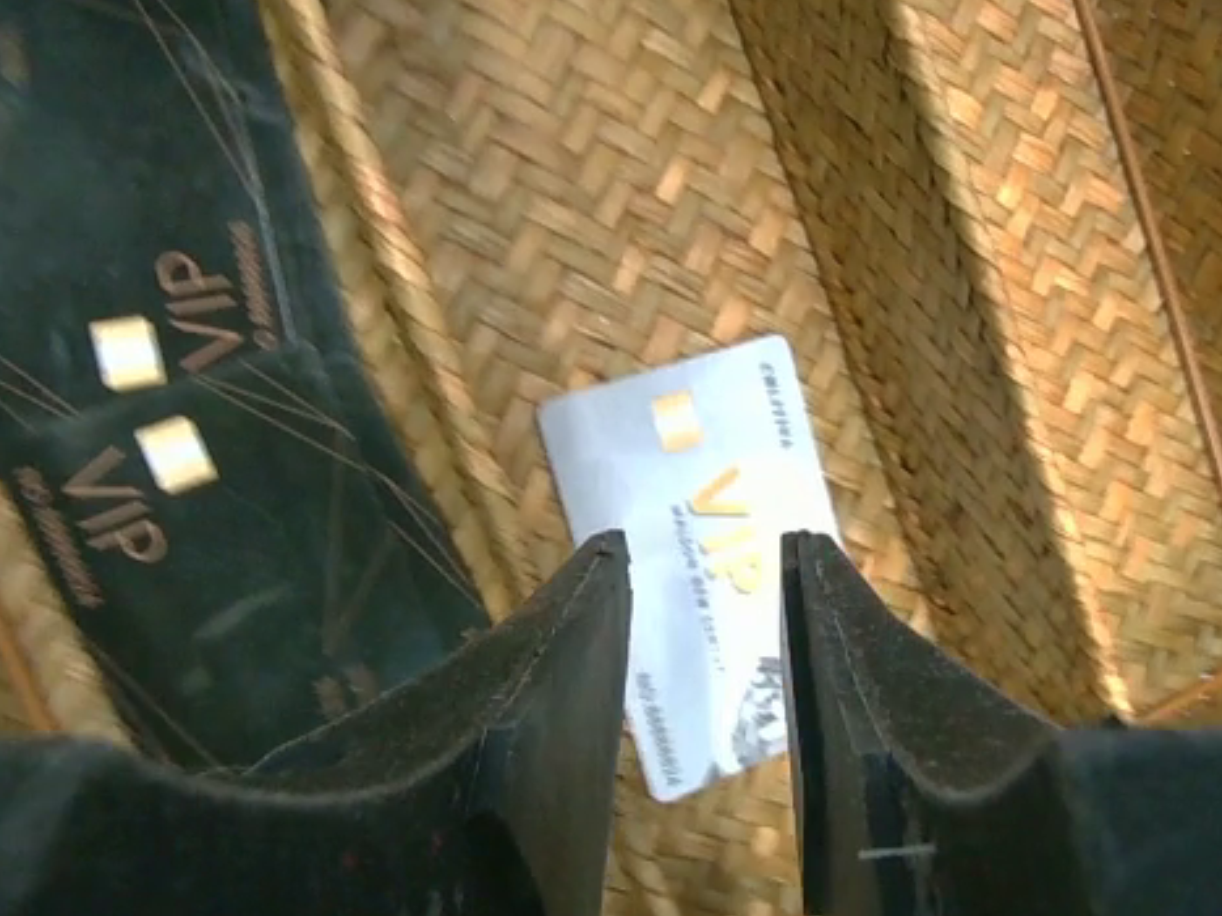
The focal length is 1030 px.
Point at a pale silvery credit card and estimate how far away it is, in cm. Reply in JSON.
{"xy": [692, 456], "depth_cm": 21.0}
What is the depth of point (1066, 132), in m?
0.240
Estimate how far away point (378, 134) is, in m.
0.190
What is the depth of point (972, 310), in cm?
17.4
